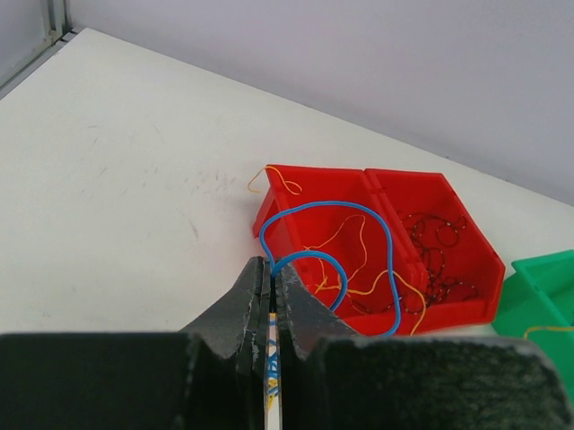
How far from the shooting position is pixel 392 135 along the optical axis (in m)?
0.683

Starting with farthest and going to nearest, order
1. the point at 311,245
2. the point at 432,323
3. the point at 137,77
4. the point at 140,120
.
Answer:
the point at 137,77 → the point at 140,120 → the point at 311,245 → the point at 432,323

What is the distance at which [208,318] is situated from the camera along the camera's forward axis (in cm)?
8.6

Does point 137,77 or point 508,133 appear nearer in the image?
point 137,77

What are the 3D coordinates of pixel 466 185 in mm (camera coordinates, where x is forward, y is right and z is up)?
(651, 298, 48)

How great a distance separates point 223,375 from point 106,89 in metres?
0.560

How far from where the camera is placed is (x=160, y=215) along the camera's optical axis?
1.348ft

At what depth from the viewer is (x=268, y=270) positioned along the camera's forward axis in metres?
0.124

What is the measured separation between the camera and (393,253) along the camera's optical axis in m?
0.386

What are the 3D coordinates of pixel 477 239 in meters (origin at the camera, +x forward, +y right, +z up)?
(0.440, 0.214, -0.028)

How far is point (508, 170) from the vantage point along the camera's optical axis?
0.704 meters

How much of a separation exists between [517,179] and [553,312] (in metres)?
0.390

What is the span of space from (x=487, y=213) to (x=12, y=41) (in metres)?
0.738

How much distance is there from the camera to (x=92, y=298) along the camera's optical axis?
0.332 meters

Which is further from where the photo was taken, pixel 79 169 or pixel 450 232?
pixel 450 232

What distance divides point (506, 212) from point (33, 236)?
2.146ft

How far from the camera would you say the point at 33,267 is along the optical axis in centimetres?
33.3
